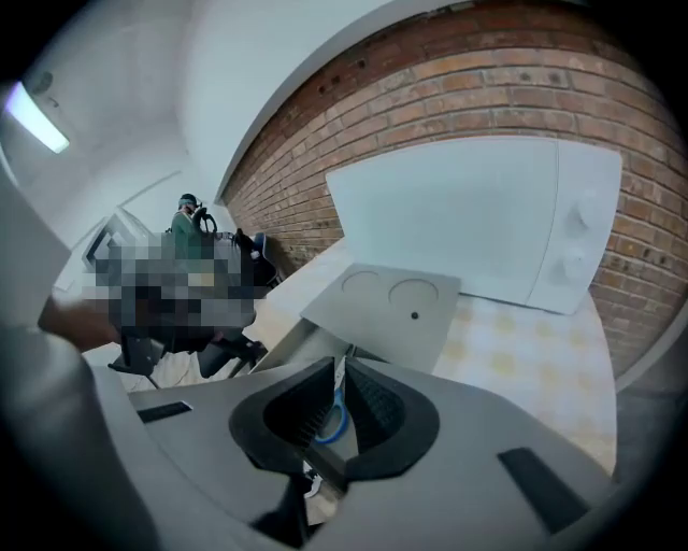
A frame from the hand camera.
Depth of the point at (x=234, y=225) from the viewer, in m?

It's about 2.262m away.

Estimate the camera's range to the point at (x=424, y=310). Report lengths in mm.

Estimated at 223mm.

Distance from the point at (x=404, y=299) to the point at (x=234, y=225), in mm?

Straight line: 2790mm.

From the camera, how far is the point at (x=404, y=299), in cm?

The depth is 25.4cm.

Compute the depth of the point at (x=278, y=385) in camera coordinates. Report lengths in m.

0.069m.

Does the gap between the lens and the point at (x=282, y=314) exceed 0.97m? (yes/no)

no

